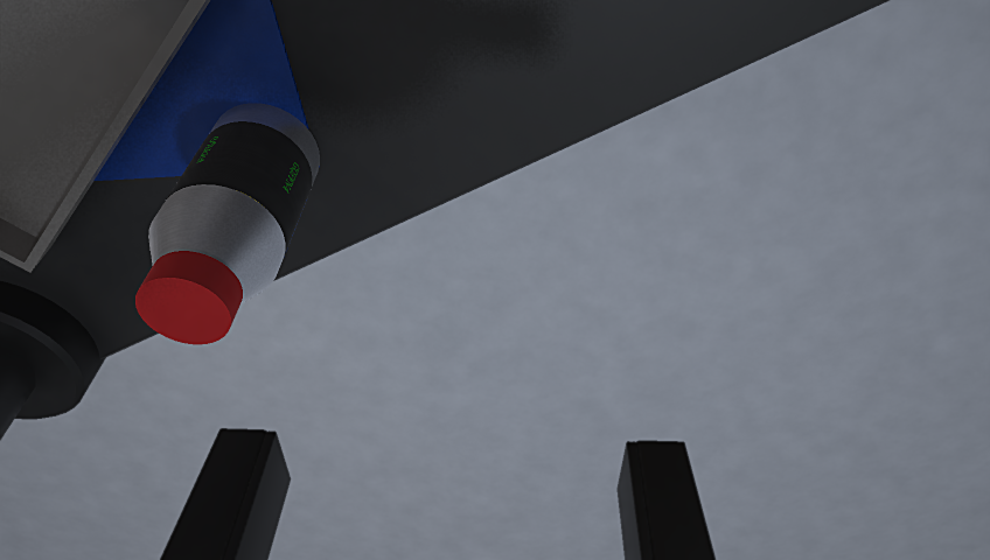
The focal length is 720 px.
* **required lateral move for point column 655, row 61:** right
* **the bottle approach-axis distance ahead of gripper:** 11.2 centimeters
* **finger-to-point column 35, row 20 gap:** 25.0 centimeters
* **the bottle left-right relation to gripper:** left
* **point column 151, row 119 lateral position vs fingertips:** left by 14.0 centimeters
